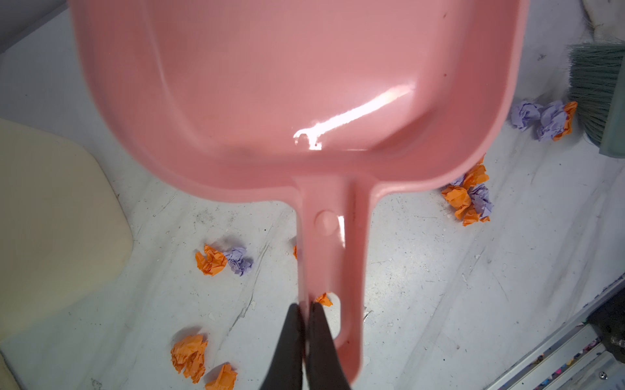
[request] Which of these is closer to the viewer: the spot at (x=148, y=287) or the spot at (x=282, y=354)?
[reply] spot at (x=282, y=354)
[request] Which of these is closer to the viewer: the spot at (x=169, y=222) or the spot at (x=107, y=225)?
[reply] spot at (x=107, y=225)
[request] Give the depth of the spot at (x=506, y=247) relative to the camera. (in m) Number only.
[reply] 0.303
